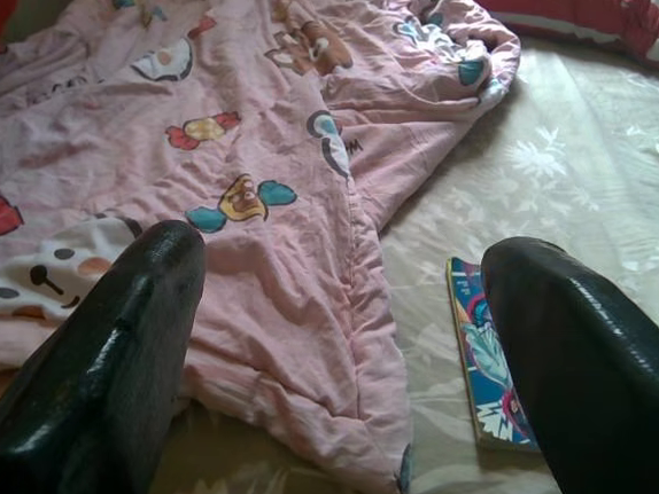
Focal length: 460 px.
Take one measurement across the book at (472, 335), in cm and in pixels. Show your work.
Actual size ≈ 20.5 cm
Edges: (448, 260), (509, 448)
Apparent size = sqrt((509 - 448)^2 + (448 - 260)^2) = 198 px
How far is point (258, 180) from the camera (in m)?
0.57
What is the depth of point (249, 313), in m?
0.43
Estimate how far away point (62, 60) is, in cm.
76.7
